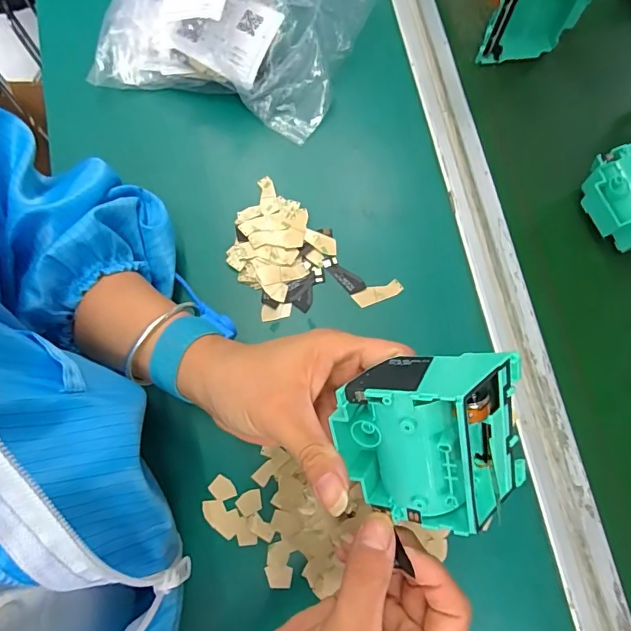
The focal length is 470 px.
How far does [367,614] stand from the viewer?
201 millimetres

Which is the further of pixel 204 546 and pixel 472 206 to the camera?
pixel 472 206

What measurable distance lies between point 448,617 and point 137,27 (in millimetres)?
449

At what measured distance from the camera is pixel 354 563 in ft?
0.69

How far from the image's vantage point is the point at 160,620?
0.23 meters

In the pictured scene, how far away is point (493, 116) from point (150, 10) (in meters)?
0.29

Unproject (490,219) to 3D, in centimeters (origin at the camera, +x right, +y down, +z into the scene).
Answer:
(13.6, -7.4, 36.6)

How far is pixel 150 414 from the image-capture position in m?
0.35

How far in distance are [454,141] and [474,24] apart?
12.6cm

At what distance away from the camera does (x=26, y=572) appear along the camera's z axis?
0.15 m

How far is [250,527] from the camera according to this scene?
30.8 centimetres

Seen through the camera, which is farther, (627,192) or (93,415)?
(627,192)

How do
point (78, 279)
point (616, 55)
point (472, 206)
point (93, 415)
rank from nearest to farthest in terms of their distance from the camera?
point (93, 415) < point (78, 279) < point (472, 206) < point (616, 55)

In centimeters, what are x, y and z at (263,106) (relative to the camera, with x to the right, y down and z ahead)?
(-4.0, -16.3, 38.3)

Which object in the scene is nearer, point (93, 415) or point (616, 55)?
point (93, 415)

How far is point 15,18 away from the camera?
0.82 metres

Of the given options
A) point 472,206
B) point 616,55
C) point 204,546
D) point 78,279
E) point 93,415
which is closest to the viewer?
point 93,415

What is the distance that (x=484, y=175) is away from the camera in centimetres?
37.5

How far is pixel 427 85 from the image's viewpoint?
0.40 meters

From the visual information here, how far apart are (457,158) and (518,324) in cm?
14.3

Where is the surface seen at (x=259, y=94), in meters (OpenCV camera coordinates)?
(-0.042, -0.169, 0.377)

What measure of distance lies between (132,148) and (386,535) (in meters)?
0.36

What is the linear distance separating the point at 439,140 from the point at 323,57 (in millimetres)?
111
